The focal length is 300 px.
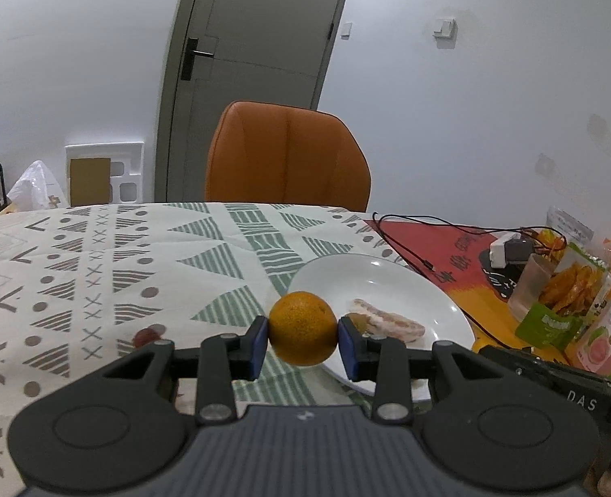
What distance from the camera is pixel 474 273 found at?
20.16 inches

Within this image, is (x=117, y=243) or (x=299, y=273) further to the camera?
(x=117, y=243)

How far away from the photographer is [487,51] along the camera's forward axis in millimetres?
683

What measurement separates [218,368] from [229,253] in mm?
298

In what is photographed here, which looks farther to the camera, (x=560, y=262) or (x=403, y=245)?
(x=403, y=245)

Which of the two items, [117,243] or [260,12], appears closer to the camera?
[117,243]

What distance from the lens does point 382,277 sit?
361mm

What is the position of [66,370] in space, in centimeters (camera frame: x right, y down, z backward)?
(-19.5, 9.8, -17.3)

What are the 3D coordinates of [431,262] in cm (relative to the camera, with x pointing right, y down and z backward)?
(22.4, 2.4, -50.3)

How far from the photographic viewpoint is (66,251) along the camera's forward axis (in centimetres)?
28.9

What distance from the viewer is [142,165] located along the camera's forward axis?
1.411m

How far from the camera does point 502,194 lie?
0.740m

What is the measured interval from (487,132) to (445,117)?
18.5cm

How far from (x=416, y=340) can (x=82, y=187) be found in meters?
1.678

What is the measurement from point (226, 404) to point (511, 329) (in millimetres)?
469

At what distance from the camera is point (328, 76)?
1.544m

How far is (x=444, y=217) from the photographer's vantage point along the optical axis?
3.145 ft
